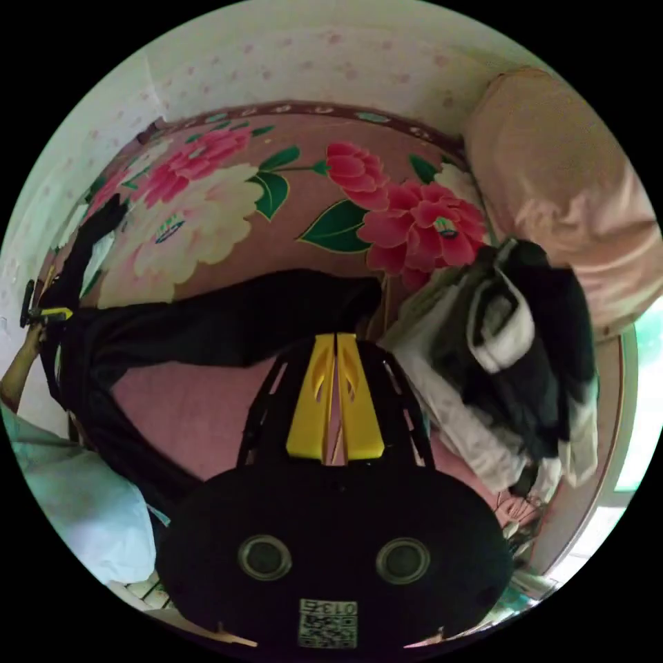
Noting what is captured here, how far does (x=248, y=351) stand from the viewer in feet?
1.24

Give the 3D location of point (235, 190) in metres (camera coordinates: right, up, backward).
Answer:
(-0.319, 0.484, -0.487)

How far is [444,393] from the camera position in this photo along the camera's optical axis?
0.952 ft

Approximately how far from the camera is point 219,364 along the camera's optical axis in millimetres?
373

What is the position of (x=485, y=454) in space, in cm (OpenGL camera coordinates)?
(29.9, -22.8, -26.6)

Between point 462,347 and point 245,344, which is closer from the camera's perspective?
point 462,347

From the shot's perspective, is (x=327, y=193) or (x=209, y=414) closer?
(x=209, y=414)

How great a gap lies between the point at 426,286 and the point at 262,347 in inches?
14.56

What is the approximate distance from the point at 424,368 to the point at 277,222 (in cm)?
50.3

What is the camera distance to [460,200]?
53.9 centimetres

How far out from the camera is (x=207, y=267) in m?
0.43

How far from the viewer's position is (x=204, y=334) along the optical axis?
370mm

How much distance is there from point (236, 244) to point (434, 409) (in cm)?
58.9

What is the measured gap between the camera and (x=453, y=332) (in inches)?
9.50

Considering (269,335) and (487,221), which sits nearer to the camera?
(269,335)

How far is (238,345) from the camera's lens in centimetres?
37.7

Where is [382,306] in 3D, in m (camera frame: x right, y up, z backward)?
(0.115, 0.070, -0.432)

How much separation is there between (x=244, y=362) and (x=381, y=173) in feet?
2.48

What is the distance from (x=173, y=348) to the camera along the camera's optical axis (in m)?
0.35

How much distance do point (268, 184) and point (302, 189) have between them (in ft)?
0.40

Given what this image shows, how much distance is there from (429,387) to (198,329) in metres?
0.47

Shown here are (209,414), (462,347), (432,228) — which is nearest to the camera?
(462,347)

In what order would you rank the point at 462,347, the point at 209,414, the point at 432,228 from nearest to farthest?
the point at 462,347 → the point at 209,414 → the point at 432,228
